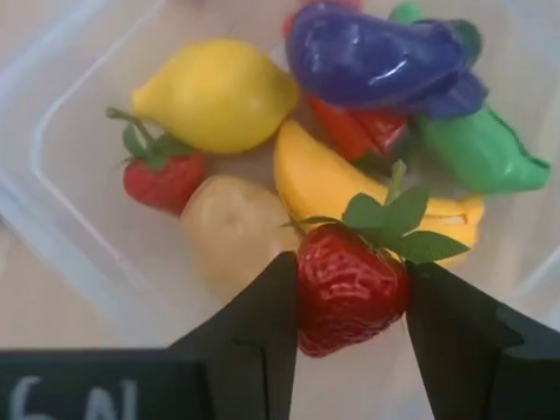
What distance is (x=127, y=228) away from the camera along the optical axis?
180 mm

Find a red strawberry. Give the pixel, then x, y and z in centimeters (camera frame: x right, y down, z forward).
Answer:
(345, 290), at (1.6, 1.9, 9.1)

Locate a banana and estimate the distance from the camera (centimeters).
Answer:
(319, 187), 14.8 centimeters

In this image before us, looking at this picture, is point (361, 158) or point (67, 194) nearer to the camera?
point (361, 158)

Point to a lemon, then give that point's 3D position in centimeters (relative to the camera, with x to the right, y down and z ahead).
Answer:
(215, 95), at (-2.3, -4.1, 13.8)

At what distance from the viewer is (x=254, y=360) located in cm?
6.0

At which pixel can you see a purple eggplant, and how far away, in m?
(384, 55), 0.119 m

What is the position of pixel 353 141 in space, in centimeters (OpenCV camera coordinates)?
(2.9, -2.7, 14.6)

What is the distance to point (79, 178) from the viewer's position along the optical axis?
0.586 ft

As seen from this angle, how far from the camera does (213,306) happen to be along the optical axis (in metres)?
0.180

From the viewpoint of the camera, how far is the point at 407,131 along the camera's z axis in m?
0.146

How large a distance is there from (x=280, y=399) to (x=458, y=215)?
10.8 cm

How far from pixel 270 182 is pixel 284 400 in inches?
3.68

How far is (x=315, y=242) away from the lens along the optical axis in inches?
3.88

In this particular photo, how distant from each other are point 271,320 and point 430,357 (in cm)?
3.6

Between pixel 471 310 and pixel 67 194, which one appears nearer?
pixel 471 310

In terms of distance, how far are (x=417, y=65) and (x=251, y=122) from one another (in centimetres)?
6.0

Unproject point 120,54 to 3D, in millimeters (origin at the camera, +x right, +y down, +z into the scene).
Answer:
(-72, -70, 176)

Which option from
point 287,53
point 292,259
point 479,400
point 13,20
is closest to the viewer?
point 479,400

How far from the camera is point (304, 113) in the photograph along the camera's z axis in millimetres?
156

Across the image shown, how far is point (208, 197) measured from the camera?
150 mm
